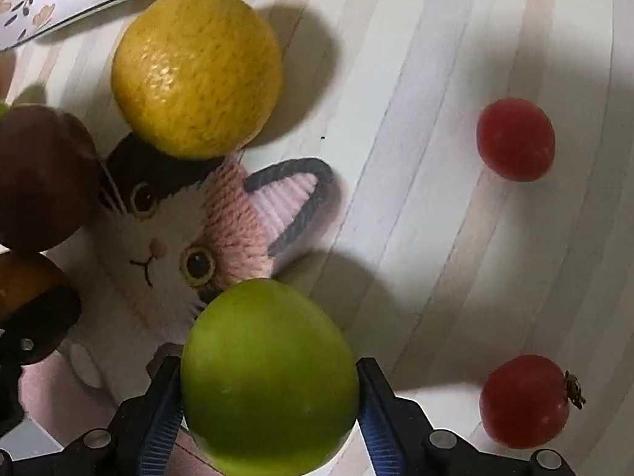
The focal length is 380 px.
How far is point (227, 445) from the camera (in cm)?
9.3
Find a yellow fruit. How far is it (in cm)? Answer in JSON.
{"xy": [197, 64], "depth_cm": 9.1}
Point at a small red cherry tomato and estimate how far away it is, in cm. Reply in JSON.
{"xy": [524, 404], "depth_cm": 9.0}
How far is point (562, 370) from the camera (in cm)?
10.2
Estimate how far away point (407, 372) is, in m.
0.124
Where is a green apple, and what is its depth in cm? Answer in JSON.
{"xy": [269, 370], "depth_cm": 9.1}
